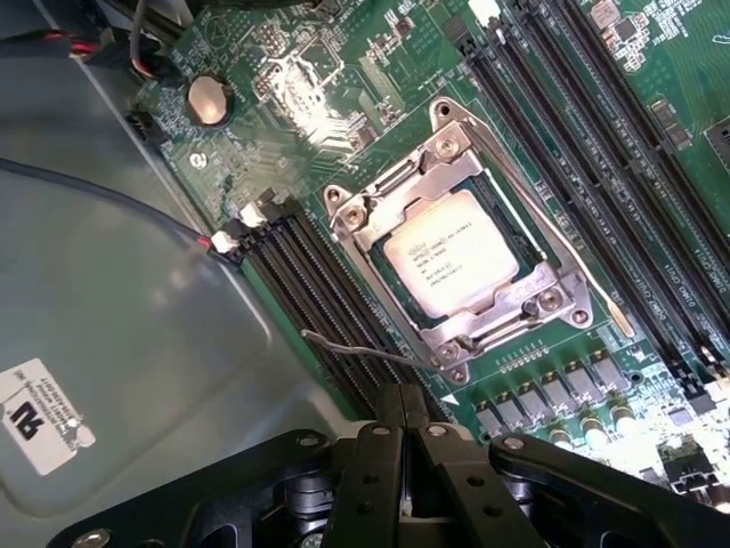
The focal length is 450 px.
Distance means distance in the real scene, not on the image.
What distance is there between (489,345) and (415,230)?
57 mm

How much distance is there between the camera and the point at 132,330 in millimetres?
162

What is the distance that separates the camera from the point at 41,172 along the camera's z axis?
16.2cm

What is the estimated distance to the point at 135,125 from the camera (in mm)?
209

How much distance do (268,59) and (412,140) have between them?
0.071 metres

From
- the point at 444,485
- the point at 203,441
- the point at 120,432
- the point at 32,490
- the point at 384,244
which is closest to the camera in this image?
the point at 444,485

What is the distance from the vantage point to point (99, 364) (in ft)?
0.479

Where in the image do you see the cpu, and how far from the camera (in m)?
(449,265), 0.178 m

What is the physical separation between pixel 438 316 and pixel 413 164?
0.062m

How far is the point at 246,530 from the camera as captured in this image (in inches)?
3.52

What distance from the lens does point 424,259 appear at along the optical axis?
18.1cm

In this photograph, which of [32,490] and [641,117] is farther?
[641,117]

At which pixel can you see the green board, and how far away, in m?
[306, 109], 0.188 m

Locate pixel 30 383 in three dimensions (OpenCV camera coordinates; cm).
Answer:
(-9.6, 3.0, 12.7)

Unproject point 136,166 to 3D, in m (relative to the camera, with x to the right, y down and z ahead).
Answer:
(-0.106, -0.053, 0.207)

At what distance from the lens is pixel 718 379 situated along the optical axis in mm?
151

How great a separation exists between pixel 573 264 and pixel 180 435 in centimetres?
15.6

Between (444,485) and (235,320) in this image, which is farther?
(235,320)

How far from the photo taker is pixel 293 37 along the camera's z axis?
181 millimetres
